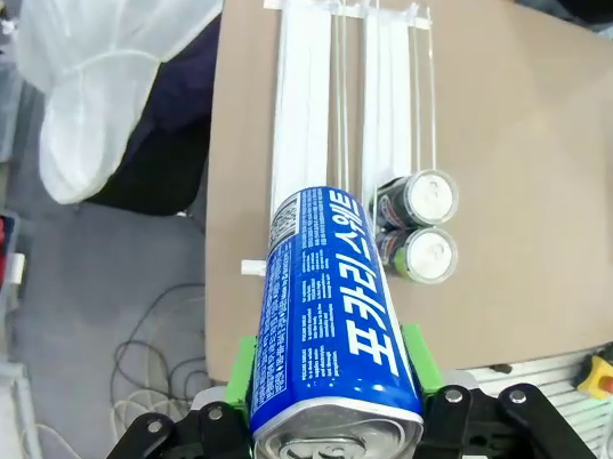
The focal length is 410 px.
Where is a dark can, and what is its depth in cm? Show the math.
Pixel: (421, 199)
Edge pixels: (417, 172), (417, 226)
Apparent size = 226 − 172 = 54 px
Actual size ≈ 5.2 cm
Distance from the camera = focal length × actual size / apparent size = 410 × 5.2 / 54 = 39.5 cm
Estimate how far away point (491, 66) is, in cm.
57.2
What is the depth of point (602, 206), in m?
0.607
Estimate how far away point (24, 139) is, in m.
1.268
